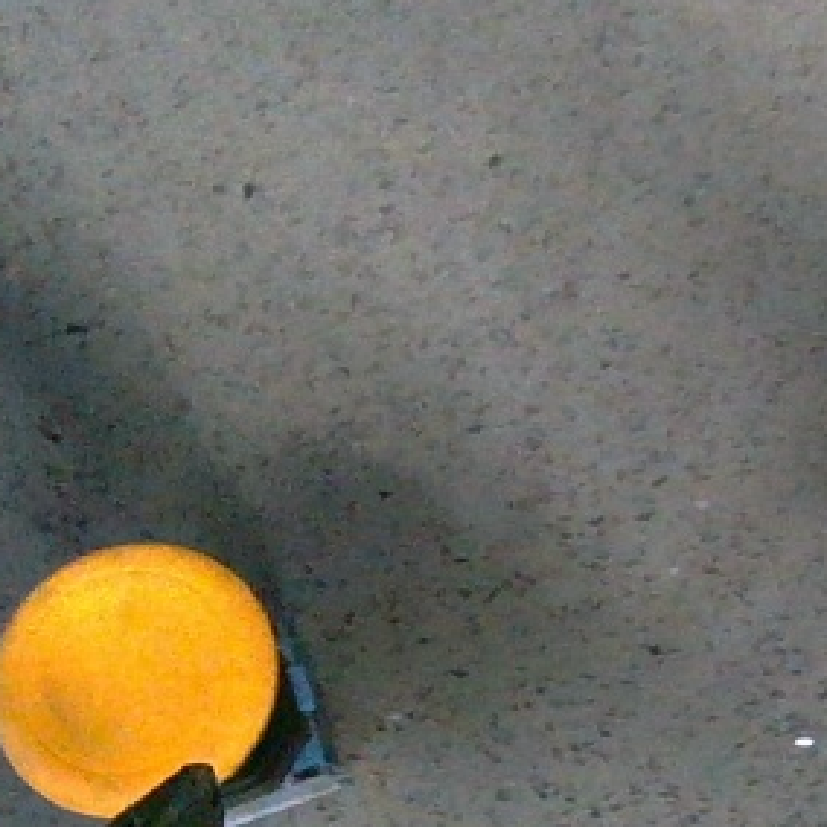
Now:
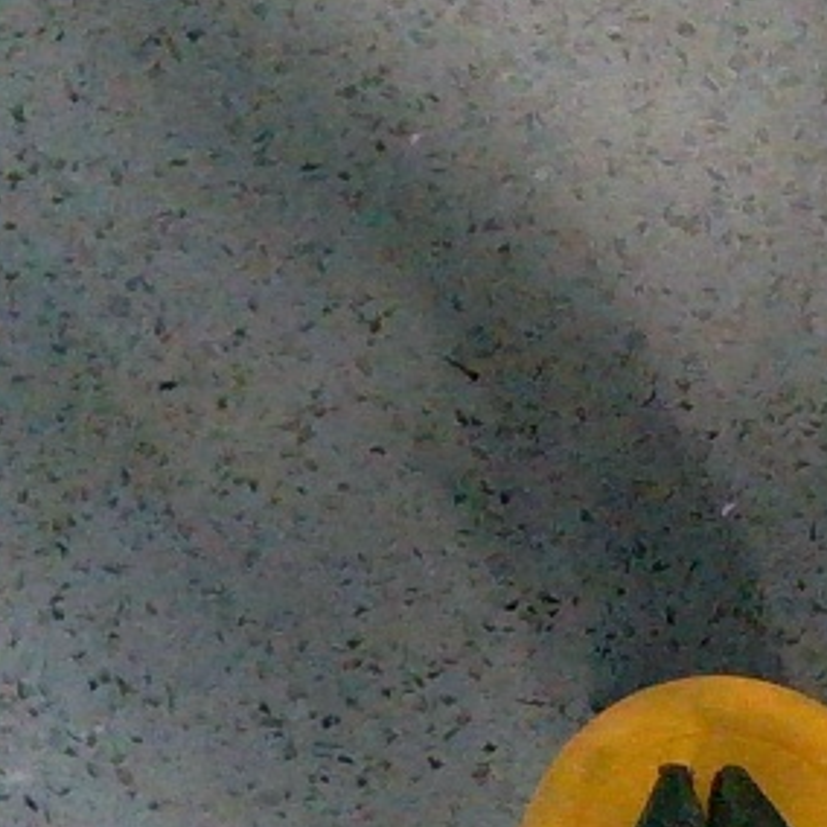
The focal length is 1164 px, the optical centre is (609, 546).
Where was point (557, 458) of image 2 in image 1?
[121, 493]
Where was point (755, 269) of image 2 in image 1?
[271, 350]
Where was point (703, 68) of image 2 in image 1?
[231, 216]
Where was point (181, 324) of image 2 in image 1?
out of view
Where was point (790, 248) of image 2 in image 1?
[297, 335]
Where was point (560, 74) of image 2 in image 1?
[124, 223]
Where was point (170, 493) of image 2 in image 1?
out of view
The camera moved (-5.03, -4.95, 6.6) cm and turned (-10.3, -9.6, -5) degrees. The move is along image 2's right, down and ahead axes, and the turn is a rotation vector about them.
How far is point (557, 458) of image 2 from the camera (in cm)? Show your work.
In image 1: (121, 493)
Lens distortion: small
With the camera's turn undone = (121, 493) rotated by (10.3, 9.6, 5) degrees = (343, 254)
Disparity in x = 343 - 557 = -214 px
Pixels from centre = 343 - 609 = -266 px
Depth = (focal length * move right - pixels from centre * move ahead) / disparity = (1164 * (-5.03) - (-266) * 6.6) / (-214) = (-5854.92 - (-1755.6)) / (-214) = -4099.32 / (-214) = 19.2 cm
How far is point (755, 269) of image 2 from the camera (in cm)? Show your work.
In image 1: (271, 350)
Lens distortion: small
With the camera's turn undone = (271, 350) rotated by (10.3, 9.6, 5) degrees = (491, 115)
Disparity in x = 491 - 755 = -264 px
Pixels from centre = 491 - 609 = -118 px
Depth = (focal length * move right - pixels from centre * move ahead) / disparity = (1164 * (-5.03) - (-118) * 6.6) / (-264) = (-5854.92 - (-778.8)) / (-264) = -5076.12 / (-264) = 19.2 cm
